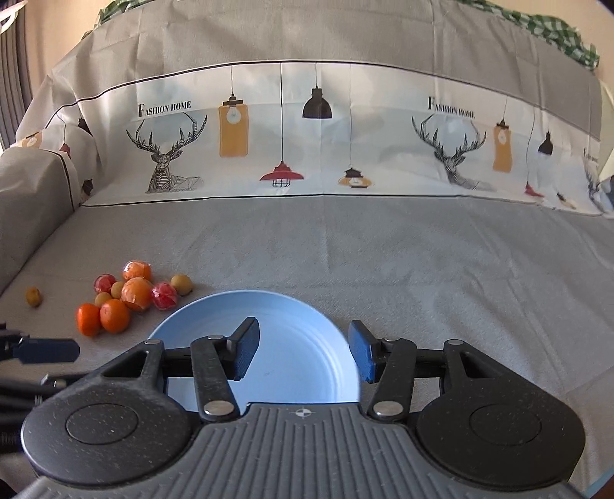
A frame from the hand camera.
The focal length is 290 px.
the plate near (292, 318) distance from viewpoint: 28 cm.
camera-nearest of pixel (216, 318) and pixel (218, 92): Pixel (216, 318).
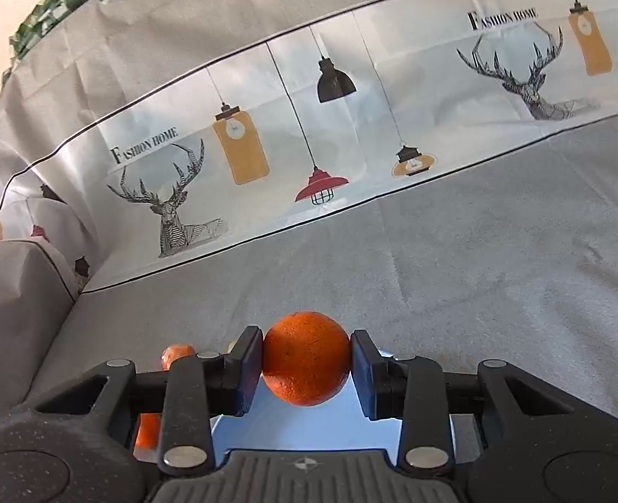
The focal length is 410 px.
the orange near (307, 358) distance from viewpoint: 13 cm.
camera-nearest of the blue plate near (311, 428) and pixel (529, 23): The blue plate near (311, 428).
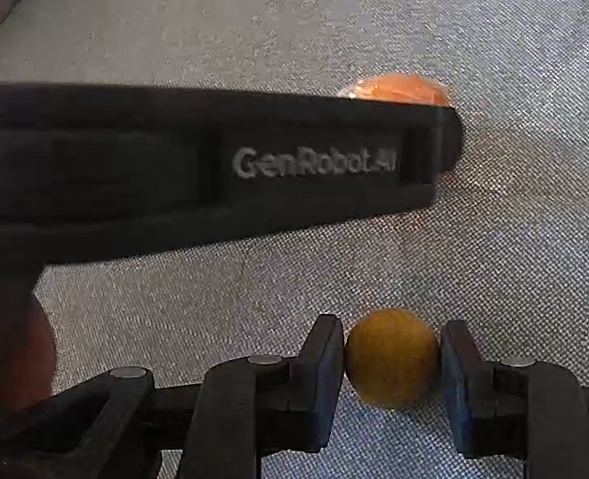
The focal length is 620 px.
the small round yellow-brown fruit near (393, 358) distance from viewpoint: 13 cm.
camera-nearest of pixel (548, 63) and pixel (2, 0): Pixel (548, 63).
